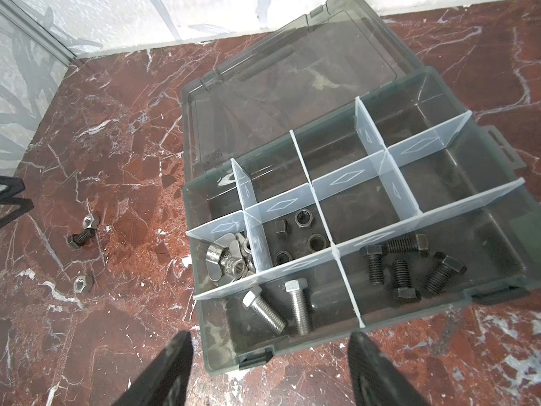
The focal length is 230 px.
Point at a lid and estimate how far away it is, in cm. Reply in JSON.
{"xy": [289, 82], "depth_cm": 34.3}
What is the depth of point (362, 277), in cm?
23.7
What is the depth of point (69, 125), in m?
0.520
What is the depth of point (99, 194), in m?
0.417
